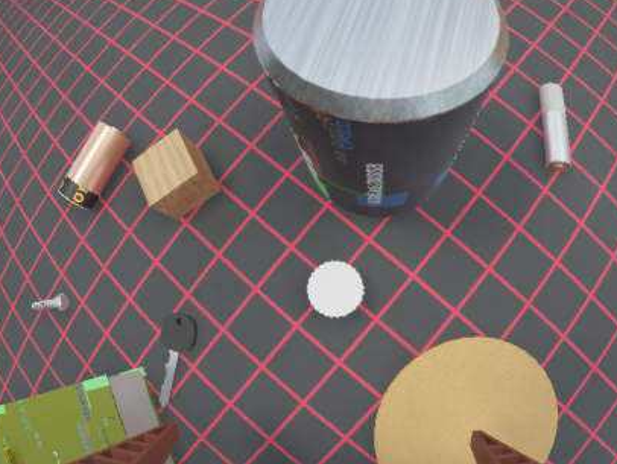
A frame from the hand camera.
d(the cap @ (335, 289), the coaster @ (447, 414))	8 centimetres
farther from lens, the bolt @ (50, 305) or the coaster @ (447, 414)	the bolt
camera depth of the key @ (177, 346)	19 centimetres
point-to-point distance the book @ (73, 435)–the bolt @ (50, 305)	9 centimetres
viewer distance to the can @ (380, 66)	9 centimetres
